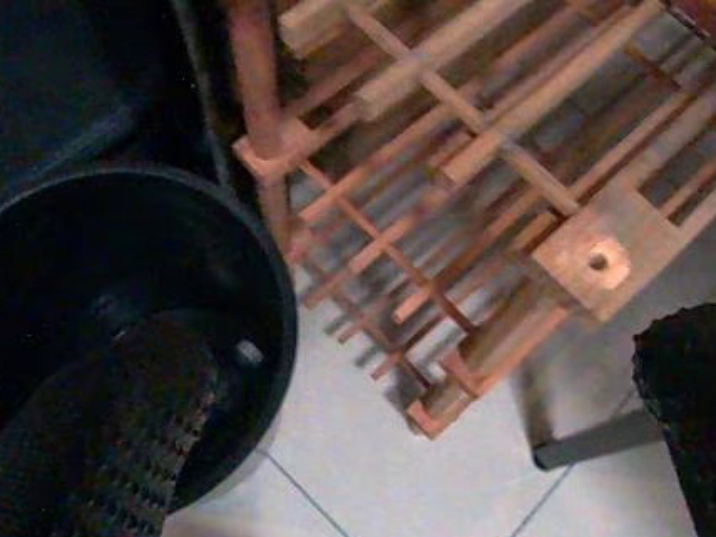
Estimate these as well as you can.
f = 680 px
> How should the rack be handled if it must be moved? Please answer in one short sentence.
Grip it by its sturdy upright posts rather than by its thin slats.
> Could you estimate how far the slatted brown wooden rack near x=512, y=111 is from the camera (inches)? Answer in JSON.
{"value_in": 11.2}
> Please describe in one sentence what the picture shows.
The picture shows a slatted wooden rack standing on a pale tiled floor beside a round black container, with textured black gripper fingers visible at the lower edges.
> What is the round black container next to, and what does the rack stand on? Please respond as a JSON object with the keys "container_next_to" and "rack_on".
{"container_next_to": "wooden rack", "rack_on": "tiled floor"}
